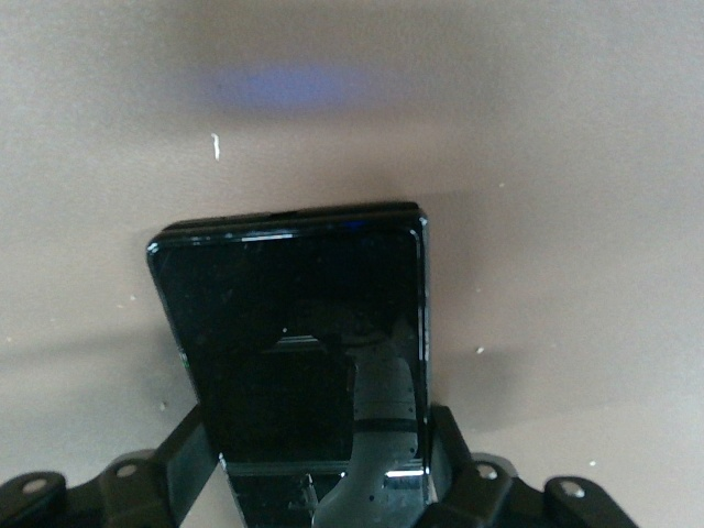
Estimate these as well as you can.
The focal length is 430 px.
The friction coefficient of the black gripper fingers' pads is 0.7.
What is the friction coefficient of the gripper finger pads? 0.7
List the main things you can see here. Glossy black phone-like object, black gripper fingers, pale surface
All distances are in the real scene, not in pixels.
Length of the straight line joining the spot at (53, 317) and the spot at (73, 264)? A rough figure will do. 2 centimetres
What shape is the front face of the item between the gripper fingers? Rectangular with rounded corners
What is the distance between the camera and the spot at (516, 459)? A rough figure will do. 17 centimetres
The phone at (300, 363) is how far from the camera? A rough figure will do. 13 centimetres
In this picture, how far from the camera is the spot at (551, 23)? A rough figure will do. 9 centimetres
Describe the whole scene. Two black gripper fingers reach in from the bottom of the view, on either side of a glossy black object that looks like a phone. Its shiny face shows reflections, and behind it is a pale, plain surface with a few small white specks and a faint blue glow near the top.
